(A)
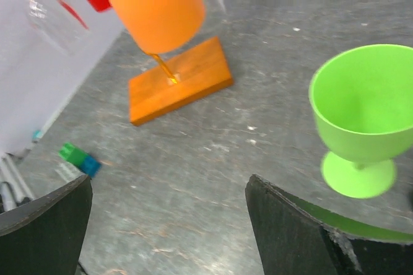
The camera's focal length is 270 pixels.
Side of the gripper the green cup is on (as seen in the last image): right
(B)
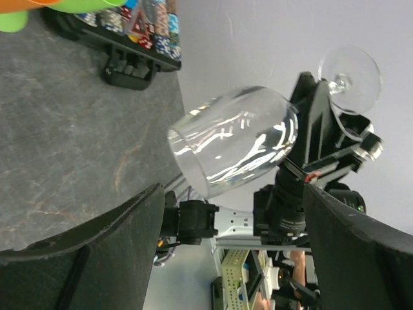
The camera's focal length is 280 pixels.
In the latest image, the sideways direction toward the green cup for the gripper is left.
